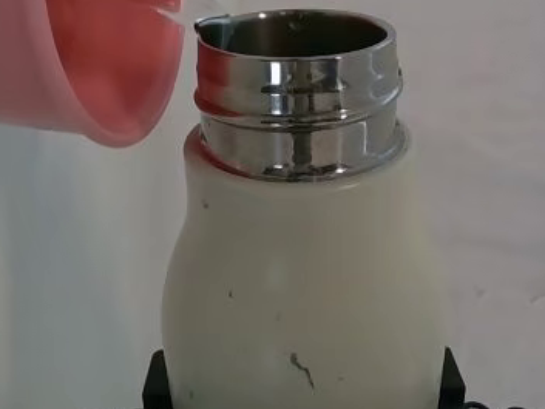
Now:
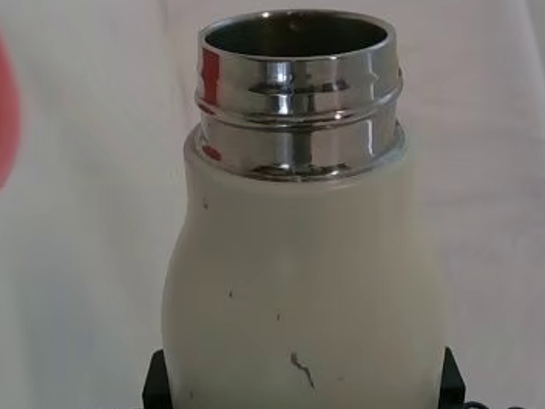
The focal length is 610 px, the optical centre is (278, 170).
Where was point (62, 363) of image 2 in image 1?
[81, 313]
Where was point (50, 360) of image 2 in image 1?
[72, 307]
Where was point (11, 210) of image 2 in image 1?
[74, 138]
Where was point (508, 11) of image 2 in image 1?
out of view
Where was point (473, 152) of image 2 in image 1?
[518, 201]
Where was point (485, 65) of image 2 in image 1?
out of view
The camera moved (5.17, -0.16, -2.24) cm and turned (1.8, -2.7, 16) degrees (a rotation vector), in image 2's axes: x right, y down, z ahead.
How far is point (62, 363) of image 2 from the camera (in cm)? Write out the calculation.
In image 1: (81, 313)
Lens distortion: small
Corrected for the turn = (81, 313) rotated by (-1.8, 2.7, -16) degrees = (160, 376)
Disparity in x = 160 - 62 = 98 px
Pixels from centre = 160 - 278 = -118 px
Depth = (focal length × move right - pixels from centre × move ahead) / disparity = (610 × 5.17 - (-118) × (-2.24)) / 98 = (3153.7 - 264.32) / 98 = 2889.38 / 98 = 29.5 cm
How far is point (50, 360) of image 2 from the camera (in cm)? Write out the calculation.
In image 1: (72, 307)
Lens distortion: small
Corrected for the turn = (72, 307) rotated by (-1.8, 2.7, -16) degrees = (149, 373)
Disparity in x = 149 - 50 = 99 px
Pixels from centre = 149 - 278 = -129 px
Depth = (focal length × move right - pixels from centre × move ahead) / disparity = (610 × 5.17 - (-129) × (-2.24)) / 99 = (3153.7 - 288.96) / 99 = 2864.74 / 99 = 28.9 cm
